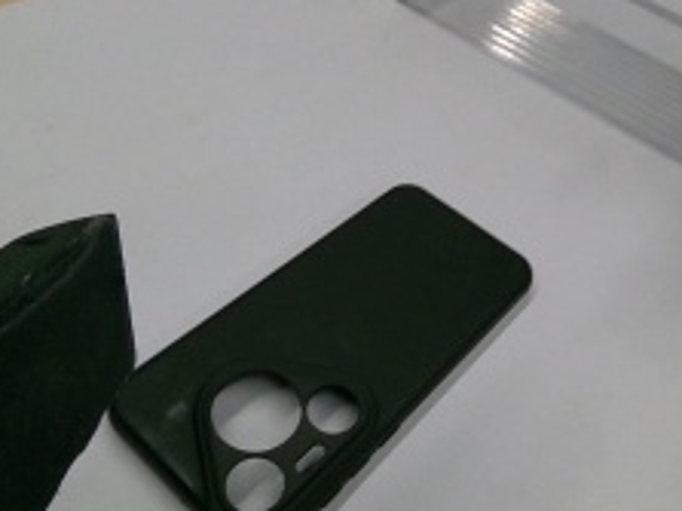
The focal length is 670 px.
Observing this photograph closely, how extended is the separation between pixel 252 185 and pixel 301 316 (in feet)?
0.277

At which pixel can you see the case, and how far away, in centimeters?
[328, 359], 24.3 centimeters

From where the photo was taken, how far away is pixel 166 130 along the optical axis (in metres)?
0.332

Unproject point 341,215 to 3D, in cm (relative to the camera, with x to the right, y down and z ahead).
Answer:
(0.1, -1.8, 30.5)

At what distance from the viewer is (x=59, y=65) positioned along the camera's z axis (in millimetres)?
356

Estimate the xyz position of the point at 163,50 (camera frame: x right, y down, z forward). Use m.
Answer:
(-0.097, -0.113, 0.375)

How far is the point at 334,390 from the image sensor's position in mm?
236

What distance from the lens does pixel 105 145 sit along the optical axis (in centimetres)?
31.9

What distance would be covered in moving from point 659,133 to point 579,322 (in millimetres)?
163

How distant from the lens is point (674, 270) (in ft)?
0.991

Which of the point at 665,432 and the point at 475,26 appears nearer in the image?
the point at 665,432

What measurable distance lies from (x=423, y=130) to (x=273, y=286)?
139 millimetres

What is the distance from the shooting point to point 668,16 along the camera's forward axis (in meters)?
0.326

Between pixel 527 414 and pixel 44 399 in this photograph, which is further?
pixel 527 414

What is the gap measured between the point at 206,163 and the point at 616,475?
0.723 ft

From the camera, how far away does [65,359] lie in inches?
3.07

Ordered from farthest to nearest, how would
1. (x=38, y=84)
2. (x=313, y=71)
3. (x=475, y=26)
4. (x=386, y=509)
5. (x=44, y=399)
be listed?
1. (x=475, y=26)
2. (x=313, y=71)
3. (x=38, y=84)
4. (x=386, y=509)
5. (x=44, y=399)

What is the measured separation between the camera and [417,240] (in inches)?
11.21
